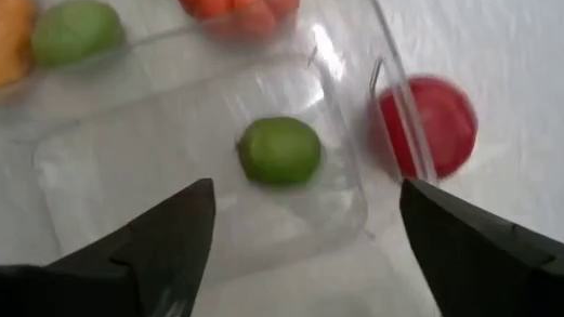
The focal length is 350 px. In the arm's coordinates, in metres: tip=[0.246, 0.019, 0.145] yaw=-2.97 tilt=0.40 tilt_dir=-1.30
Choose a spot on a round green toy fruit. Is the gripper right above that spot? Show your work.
Round green toy fruit: pixel (279, 145)
Going straight down, the gripper lands at: (300, 172)
Offset right in the picture: about -0.012 m
Offset up in the picture: about 0.016 m
Picture right, in the arm's axes = (cos(yaw), sin(yaw)) = (cos(-2.97), sin(-2.97)) = (-0.985, -0.171)
Picture up, in the arm's axes = (-sin(yaw), cos(yaw)) = (0.171, -0.985)
Move = offset right * picture right + offset up * picture up = -0.012 * (-0.985, -0.171) + 0.016 * (0.171, -0.985) = (0.015, -0.014) m
Goal = tip + move = (0.246, 0.019) + (0.015, -0.014) = (0.261, 0.005) m
Length of the move = sqrt(0.015^2 + (-0.014)^2) = 0.021 m
Lined up (within 0.02 m)? 0.021 >= 0.02, so no
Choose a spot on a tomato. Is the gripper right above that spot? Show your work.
Tomato: pixel (443, 105)
Going straight down, the gripper lands at: (300, 172)
Offset right in the picture: about 0.082 m
Offset up in the picture: about 0.040 m
Picture right, in the arm's axes = (cos(yaw), sin(yaw)) = (cos(-2.97), sin(-2.97)) = (-0.985, -0.171)
Picture up, in the arm's axes = (-sin(yaw), cos(yaw)) = (0.171, -0.985)
Move = offset right * picture right + offset up * picture up = 0.082 * (-0.985, -0.171) + 0.040 * (0.171, -0.985) = (-0.074, -0.053) m
Goal = tip + move = (0.246, 0.019) + (-0.074, -0.053) = (0.172, -0.034) m
Length of the move = sqrt((-0.074)^2 + (-0.053)^2) = 0.091 m
Lined up (within 0.02 m)? 0.091 >= 0.02, so no
